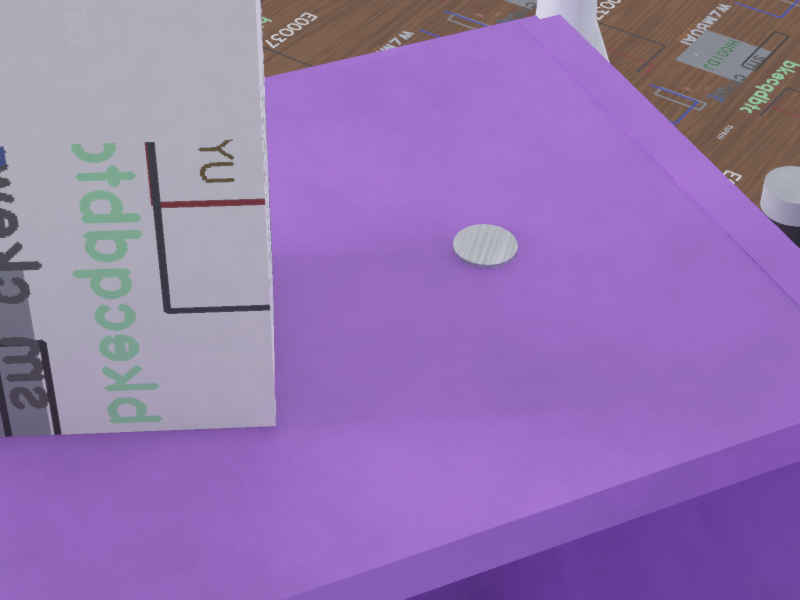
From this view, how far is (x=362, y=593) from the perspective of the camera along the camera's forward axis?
393 millimetres

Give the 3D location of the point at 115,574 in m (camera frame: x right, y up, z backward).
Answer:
(-0.067, -0.064, -0.386)

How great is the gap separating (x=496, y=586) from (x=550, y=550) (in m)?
0.080

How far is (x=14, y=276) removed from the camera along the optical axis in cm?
38.6

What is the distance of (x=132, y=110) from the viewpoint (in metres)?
0.358

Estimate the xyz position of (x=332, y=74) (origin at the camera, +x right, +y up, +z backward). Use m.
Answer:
(-0.023, 0.076, -0.552)

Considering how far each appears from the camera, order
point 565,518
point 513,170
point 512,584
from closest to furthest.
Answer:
point 565,518 → point 513,170 → point 512,584

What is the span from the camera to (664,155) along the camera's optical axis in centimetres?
51.8

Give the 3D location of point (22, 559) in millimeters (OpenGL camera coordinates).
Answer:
(-89, -61, -389)

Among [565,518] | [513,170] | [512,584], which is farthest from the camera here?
[512,584]

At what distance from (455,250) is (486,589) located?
0.329 meters

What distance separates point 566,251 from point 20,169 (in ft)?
0.580

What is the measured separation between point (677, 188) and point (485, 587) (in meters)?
0.317

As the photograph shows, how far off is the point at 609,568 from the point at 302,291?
0.225 metres

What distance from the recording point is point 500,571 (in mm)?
746

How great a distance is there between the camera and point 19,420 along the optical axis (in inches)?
16.36

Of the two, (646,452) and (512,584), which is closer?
(646,452)

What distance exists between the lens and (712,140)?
86.23 inches

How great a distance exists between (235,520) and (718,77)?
6.575 feet

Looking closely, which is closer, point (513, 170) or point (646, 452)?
point (646, 452)

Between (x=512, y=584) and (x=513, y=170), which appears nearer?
(x=513, y=170)

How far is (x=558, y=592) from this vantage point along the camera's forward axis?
0.688 metres

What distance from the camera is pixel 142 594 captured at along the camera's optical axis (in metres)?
0.382
